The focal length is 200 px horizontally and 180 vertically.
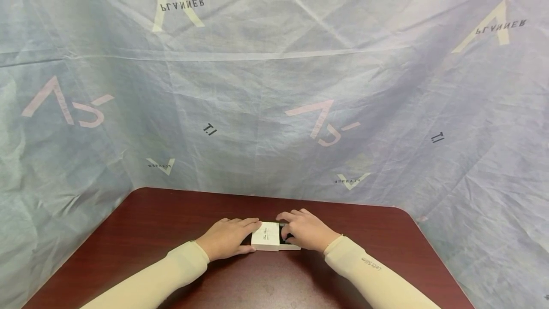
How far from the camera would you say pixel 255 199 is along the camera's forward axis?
74.7 centimetres

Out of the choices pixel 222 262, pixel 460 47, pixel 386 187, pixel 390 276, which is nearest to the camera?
pixel 390 276

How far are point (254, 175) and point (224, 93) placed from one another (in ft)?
0.96

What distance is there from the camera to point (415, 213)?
733mm

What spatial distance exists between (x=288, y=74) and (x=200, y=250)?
46.3cm

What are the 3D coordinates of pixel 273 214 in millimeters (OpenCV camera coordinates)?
(0, 217, 664)

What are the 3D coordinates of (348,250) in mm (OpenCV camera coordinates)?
(159, 228, 433)

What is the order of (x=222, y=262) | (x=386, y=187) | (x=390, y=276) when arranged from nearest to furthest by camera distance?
(x=390, y=276)
(x=222, y=262)
(x=386, y=187)

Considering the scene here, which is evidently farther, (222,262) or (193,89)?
(222,262)

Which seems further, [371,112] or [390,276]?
[371,112]

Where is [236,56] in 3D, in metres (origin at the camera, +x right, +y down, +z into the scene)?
(-0.075, -0.219, 0.408)

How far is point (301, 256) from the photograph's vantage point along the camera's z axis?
0.56 m

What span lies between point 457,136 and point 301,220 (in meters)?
0.49

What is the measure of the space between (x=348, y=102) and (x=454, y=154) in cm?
38.4

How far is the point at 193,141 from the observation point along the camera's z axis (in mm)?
561

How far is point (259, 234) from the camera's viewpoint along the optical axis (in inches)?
22.61

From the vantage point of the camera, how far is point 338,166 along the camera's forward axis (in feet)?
2.12

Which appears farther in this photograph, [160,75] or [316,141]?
[316,141]

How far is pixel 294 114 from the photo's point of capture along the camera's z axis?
496 mm

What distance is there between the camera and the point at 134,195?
71.0 centimetres

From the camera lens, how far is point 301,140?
0.54 meters

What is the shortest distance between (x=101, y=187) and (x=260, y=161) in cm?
45.3

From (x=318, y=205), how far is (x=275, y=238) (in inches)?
10.25
